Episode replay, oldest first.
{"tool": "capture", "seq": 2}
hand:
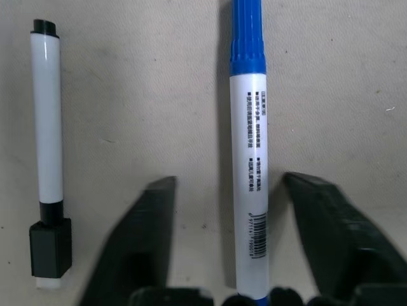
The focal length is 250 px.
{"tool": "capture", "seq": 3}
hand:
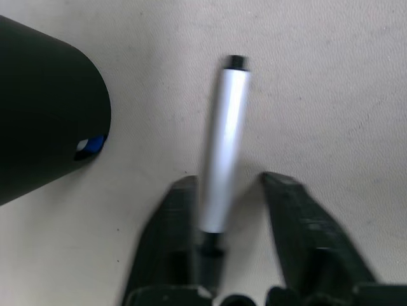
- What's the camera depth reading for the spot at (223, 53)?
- 101 millimetres
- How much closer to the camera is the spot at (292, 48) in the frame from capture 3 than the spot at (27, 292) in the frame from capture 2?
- 27 millimetres
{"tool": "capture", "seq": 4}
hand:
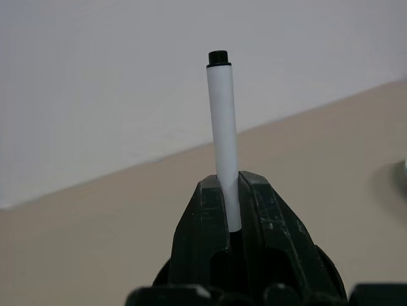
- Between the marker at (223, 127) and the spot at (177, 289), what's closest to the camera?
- The spot at (177, 289)
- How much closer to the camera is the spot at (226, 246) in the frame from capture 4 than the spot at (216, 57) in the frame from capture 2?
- 40 millimetres
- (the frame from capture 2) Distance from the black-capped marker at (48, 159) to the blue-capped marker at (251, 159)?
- 84 millimetres
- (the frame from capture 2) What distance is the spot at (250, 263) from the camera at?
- 103 millimetres
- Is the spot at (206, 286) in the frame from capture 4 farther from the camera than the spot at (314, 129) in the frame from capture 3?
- No
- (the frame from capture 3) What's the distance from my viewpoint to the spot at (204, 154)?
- 110 millimetres
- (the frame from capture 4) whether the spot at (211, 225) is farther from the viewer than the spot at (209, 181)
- No
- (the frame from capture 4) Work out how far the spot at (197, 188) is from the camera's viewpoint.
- 84 millimetres
